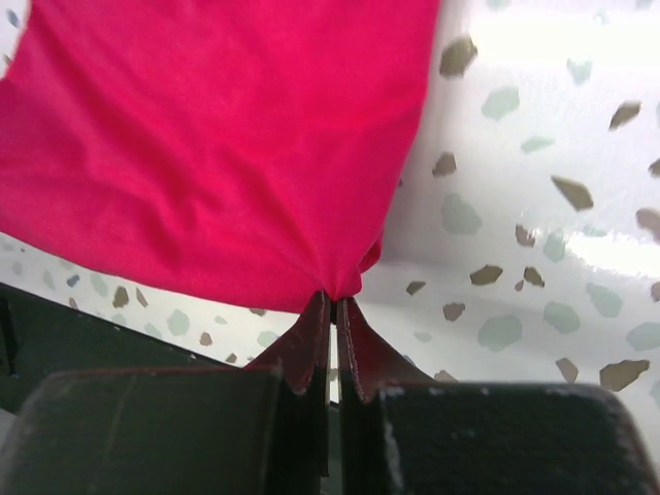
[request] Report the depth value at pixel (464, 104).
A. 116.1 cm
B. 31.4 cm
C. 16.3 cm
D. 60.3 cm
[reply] C
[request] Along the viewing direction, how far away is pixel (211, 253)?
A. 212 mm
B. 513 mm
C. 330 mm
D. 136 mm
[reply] A
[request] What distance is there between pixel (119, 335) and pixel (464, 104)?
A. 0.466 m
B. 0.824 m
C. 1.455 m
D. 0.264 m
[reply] D
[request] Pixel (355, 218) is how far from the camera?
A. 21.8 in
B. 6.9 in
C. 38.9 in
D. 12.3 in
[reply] B
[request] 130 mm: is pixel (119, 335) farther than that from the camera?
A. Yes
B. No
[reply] A
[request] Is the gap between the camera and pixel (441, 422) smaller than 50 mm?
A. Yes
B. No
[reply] A
